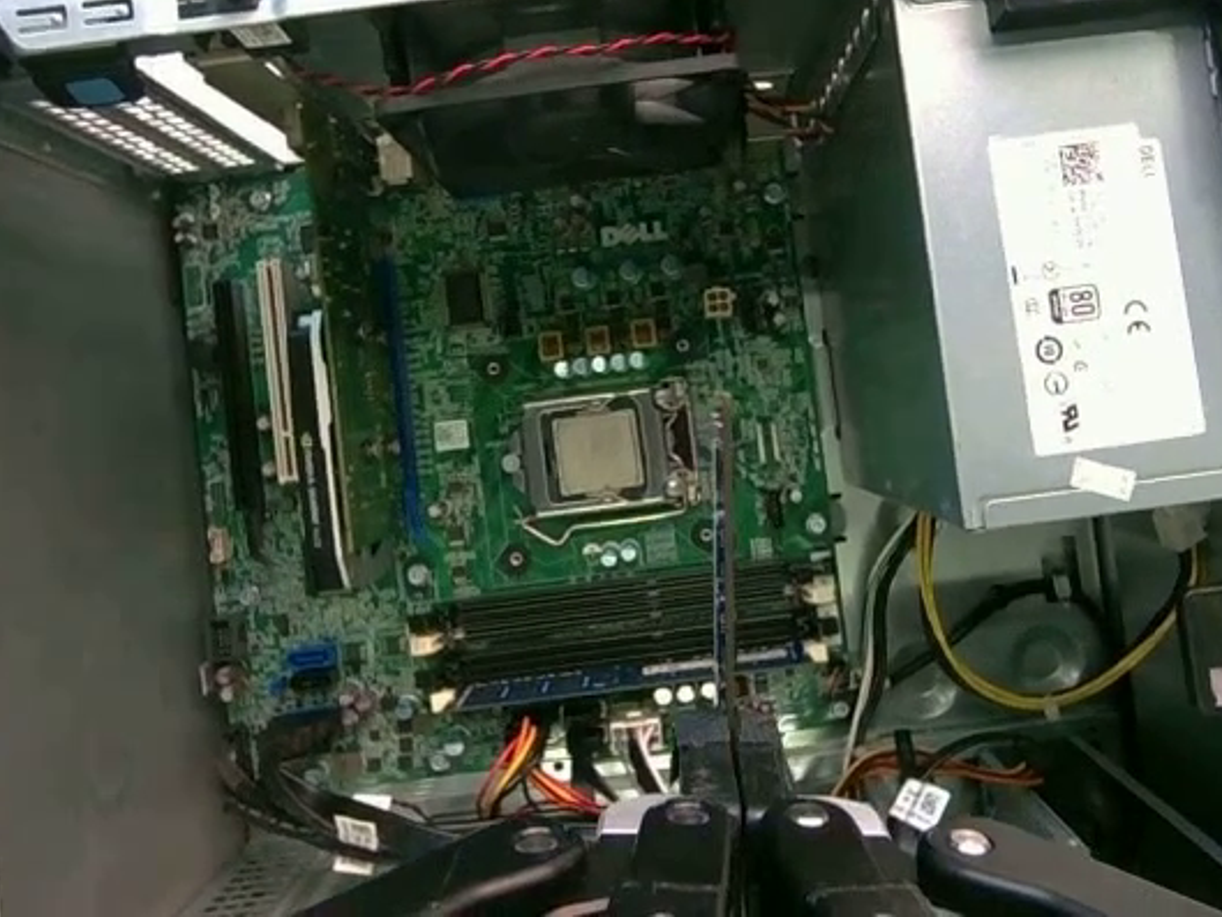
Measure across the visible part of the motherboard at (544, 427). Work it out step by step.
Real size ≈ 24.2 cm
Edges: (202, 462), (816, 400)
Size in pixels = sqrt((816 - 202)^2 + (462 - 400)^2) = 617 px
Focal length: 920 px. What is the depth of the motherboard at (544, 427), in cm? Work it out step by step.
Distance = focal length * real size / size in pixels = 920 * 24.2 / 617 = 36.1 cm
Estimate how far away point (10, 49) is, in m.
0.23
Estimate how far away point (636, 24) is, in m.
0.22
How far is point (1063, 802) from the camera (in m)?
0.31
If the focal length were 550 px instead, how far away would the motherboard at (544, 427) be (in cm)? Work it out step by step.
Distance = focal length * real size / size in pixels = 550 * 24.2 / 617 = 21.6 cm
